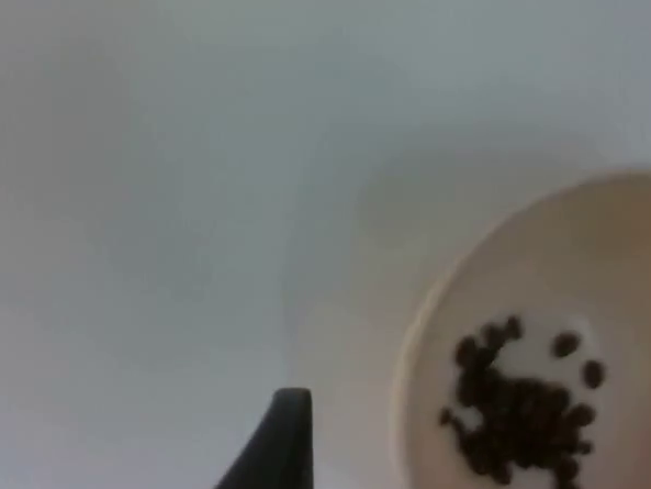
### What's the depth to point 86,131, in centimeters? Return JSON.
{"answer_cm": 22.6}

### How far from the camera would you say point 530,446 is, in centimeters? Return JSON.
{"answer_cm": 25.5}

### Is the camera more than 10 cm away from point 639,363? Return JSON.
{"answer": true}

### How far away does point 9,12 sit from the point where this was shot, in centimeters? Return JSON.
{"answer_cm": 22.0}

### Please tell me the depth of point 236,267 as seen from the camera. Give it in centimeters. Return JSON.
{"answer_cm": 23.6}

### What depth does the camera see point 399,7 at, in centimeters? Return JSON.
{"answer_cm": 25.0}

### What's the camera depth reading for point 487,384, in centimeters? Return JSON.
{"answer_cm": 25.2}

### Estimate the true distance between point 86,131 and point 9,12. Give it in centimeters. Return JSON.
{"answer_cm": 4.4}

